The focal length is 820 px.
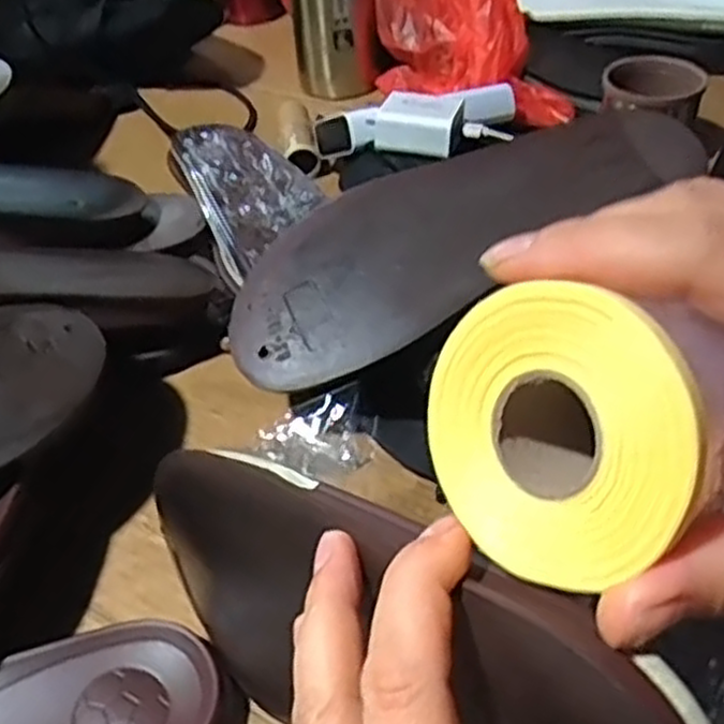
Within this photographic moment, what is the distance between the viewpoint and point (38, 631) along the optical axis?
17.74 inches

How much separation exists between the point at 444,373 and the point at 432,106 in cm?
39.4

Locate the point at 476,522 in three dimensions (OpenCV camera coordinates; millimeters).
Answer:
(27, 38, 192)

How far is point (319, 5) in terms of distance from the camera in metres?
0.704

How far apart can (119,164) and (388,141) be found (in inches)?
10.96

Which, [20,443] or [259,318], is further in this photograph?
[259,318]

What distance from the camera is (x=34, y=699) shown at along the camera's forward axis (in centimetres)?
34.4

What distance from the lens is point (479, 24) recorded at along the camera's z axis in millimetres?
666

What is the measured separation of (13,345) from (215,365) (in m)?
0.125

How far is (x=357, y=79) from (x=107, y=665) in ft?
1.853

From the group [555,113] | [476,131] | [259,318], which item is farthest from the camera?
[555,113]

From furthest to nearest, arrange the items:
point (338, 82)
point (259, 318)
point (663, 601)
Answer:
point (338, 82), point (259, 318), point (663, 601)

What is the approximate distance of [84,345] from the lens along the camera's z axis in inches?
16.54

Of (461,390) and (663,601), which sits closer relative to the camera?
(663,601)

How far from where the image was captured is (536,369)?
0.577ft

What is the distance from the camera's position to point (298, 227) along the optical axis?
463 millimetres

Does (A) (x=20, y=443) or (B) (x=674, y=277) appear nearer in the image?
(B) (x=674, y=277)

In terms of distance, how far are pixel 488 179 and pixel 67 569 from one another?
1.069 ft

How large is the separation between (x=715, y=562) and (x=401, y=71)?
0.628 meters

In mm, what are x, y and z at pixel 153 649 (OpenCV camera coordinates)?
(-91, 126, 358)

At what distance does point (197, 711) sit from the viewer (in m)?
0.340

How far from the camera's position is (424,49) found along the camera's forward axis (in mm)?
704

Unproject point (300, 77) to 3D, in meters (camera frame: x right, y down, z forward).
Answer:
(-0.057, -0.267, 0.766)
